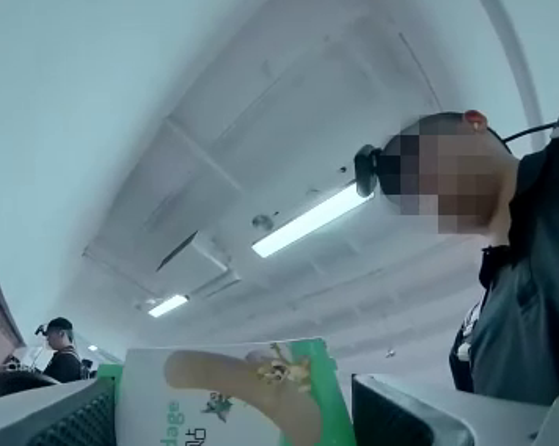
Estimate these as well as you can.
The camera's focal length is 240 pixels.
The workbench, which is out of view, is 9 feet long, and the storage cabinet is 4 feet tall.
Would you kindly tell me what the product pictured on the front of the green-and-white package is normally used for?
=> It is normally used to cover and protect small cuts or wounds.
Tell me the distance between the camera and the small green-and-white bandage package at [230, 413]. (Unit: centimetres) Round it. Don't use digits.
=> seven centimetres
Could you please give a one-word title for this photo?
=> Gripping
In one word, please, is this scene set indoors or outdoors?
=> Indoors
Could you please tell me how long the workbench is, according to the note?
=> 9 feet long
